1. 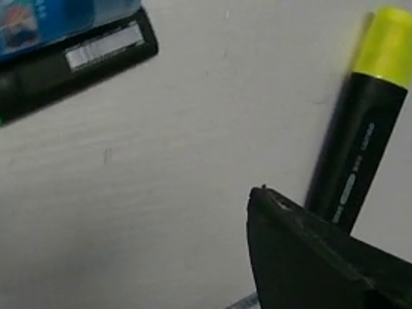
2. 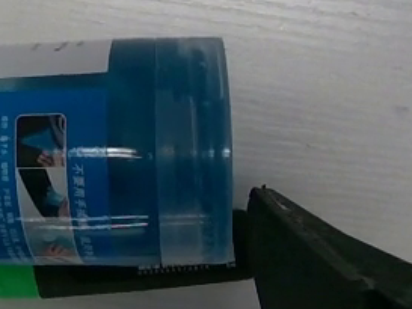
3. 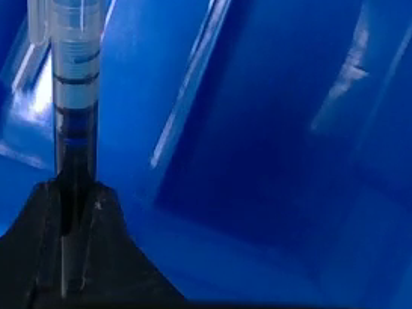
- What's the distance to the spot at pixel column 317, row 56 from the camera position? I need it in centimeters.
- 26.2 cm or so.
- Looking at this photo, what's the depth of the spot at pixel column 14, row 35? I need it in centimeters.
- Estimated at 24.9 cm.
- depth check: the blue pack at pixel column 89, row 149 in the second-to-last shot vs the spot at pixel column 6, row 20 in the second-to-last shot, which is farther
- The spot at pixel column 6, row 20 in the second-to-last shot is farther.
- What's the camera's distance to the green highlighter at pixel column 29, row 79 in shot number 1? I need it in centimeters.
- About 22.5 cm.
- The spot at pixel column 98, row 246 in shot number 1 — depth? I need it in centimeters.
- About 25.9 cm from the camera.
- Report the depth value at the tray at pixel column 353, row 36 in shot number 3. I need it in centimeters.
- I'd estimate 26.1 cm.
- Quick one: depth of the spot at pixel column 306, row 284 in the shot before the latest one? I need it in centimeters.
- I'd say 11.2 cm.
